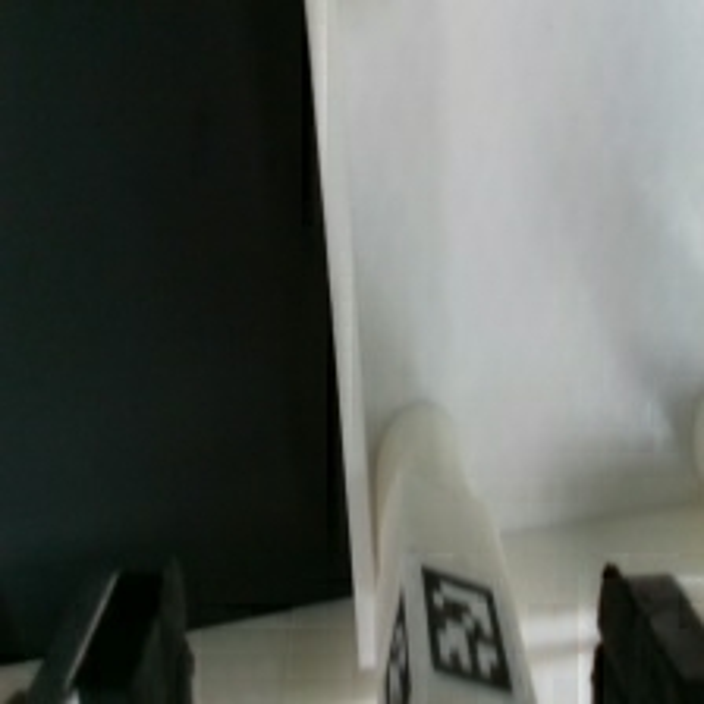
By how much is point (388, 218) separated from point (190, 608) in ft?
0.404

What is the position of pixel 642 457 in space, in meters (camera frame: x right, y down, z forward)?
(0.106, 0.023, 0.185)

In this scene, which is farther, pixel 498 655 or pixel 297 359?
pixel 297 359

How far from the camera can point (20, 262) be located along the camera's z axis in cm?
16.8

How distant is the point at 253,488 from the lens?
0.190 m

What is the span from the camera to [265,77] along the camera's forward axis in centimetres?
15.2

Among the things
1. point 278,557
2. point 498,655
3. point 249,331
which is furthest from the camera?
point 278,557

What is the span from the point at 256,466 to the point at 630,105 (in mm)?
143

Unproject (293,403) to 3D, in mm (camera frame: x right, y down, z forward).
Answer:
(-23, 12, 180)

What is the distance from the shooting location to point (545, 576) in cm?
18.1

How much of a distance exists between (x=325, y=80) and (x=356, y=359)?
54mm

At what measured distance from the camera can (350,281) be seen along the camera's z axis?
6.51 inches

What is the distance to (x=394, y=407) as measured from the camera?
179mm

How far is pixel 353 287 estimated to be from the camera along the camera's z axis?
0.167 metres

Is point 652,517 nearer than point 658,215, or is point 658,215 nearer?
point 658,215

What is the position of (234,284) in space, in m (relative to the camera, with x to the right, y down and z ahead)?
(-0.042, -0.012, 0.168)

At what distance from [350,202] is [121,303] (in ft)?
0.267

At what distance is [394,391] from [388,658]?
0.180ft

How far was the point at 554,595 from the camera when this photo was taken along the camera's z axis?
0.578 ft

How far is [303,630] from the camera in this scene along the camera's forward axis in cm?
20.0

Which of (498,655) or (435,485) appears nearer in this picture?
(498,655)

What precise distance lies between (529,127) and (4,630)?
233 mm

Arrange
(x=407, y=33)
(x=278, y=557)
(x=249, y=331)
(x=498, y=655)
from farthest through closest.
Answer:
(x=278, y=557) → (x=249, y=331) → (x=407, y=33) → (x=498, y=655)
